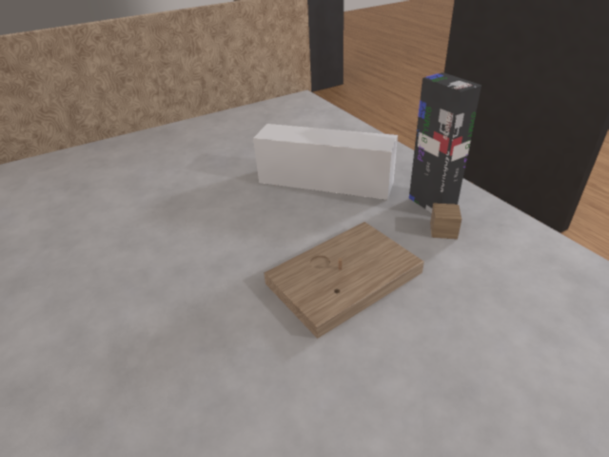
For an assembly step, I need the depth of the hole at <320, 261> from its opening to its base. 4 mm
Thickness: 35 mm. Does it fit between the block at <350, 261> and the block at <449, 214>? yes
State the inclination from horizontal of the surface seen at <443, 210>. 0°
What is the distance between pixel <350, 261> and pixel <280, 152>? 264 mm
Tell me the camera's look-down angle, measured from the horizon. 37°
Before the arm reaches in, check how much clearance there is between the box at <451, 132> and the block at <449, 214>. 13 mm
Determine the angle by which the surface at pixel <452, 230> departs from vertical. 0°
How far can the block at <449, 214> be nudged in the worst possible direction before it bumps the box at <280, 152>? 90 mm
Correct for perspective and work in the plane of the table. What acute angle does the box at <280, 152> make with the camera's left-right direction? 18°
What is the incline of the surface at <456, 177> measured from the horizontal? 90°
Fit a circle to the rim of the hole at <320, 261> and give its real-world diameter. 27 mm
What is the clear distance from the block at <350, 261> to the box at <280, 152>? 99 mm
